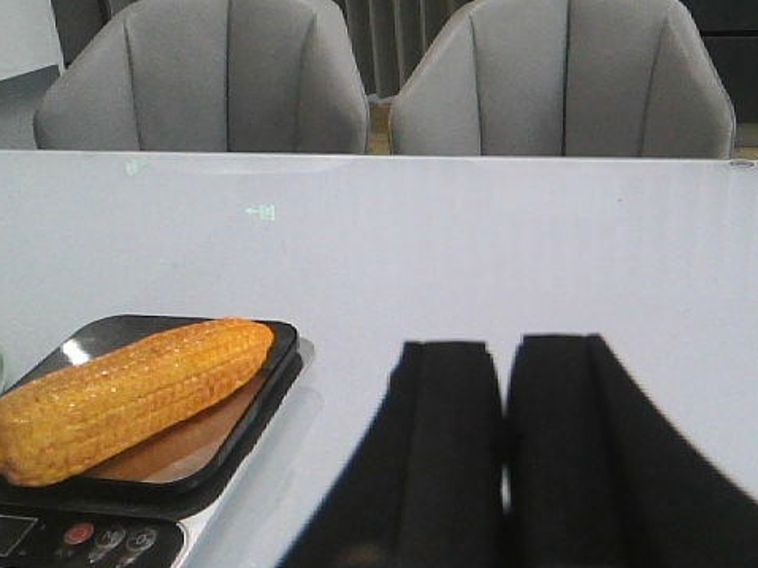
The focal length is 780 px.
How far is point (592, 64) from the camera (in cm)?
114.7
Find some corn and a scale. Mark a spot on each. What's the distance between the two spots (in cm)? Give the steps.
Corn: pixel (75, 416), depth ≈ 34.3 cm
Scale: pixel (126, 519), depth ≈ 34.6 cm
Offset across the image ≈ 5.1 cm
Depth offset = 34.6 − 34.3 = 0.3 cm
Straight-line distance = √(offset across the image² + depth offset²) = √(5.1² + 0.3²) = 5.1 cm
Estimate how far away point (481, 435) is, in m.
0.098
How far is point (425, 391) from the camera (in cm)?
10.8
